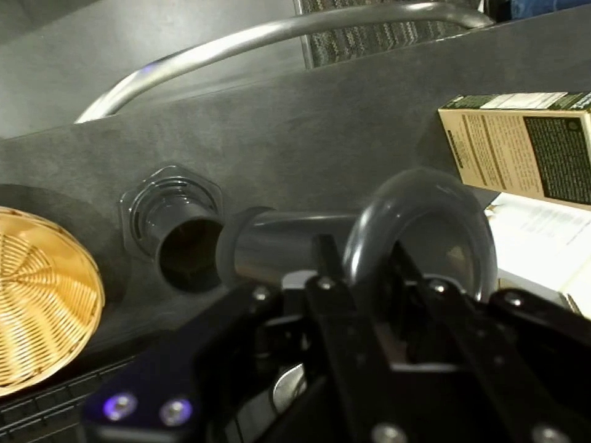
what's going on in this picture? a black gripper is over a dark grey surface with grey plastic pipe-like parts, a wicker basket on the left, a printed box on the right and a metal rail along the far edge.
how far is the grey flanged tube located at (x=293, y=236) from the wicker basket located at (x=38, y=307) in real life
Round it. 30 cm
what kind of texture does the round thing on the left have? it has a woven, wicker-like texture.
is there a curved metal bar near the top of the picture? yes, a shiny curved metal bar runs along the top.
